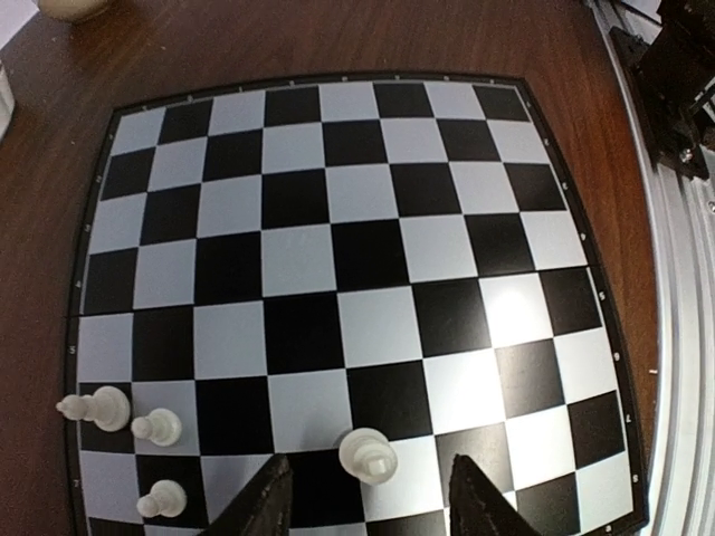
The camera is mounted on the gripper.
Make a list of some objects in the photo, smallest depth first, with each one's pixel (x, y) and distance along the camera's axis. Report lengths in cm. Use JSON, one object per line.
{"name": "white chess piece", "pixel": [165, 498], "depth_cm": 11.5}
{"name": "white chess piece", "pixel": [108, 407], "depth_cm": 12.3}
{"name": "white chess piece", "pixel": [162, 427], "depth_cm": 12.4}
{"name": "black and white chessboard", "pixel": [370, 281], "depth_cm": 16.0}

